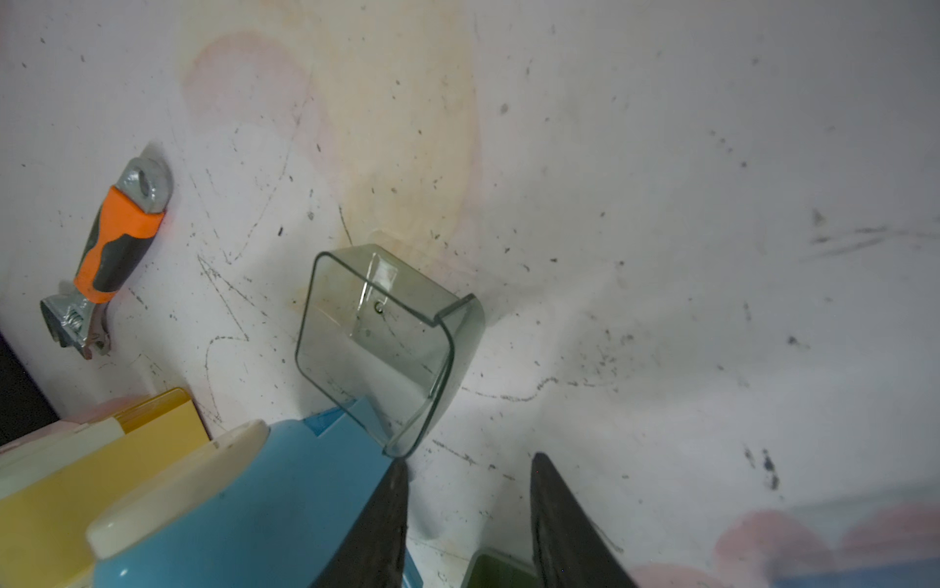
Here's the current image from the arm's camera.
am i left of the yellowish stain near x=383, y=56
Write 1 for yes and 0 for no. 0
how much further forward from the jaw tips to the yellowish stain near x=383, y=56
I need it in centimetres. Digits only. 7.1
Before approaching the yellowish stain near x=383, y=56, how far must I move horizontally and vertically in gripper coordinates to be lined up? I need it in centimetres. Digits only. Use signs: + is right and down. (-2.9, -10.4)
